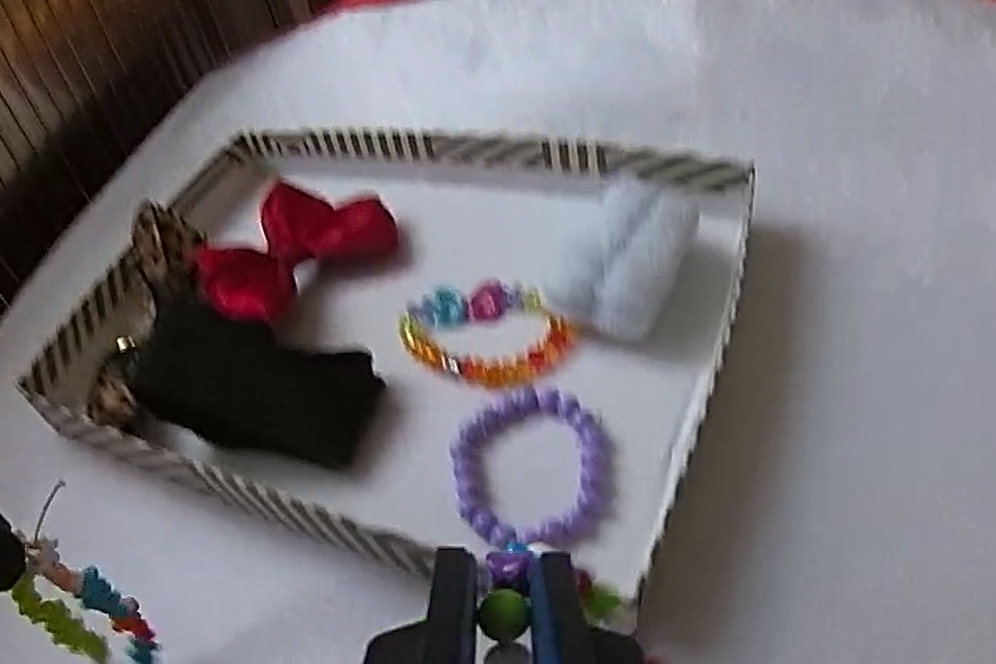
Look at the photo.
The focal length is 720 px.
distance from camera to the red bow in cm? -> 34.2 centimeters
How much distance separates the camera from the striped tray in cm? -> 44.9 centimeters
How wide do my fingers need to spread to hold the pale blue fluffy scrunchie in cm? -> 4.3 centimeters
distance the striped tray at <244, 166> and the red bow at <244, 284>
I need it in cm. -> 15.1 centimeters
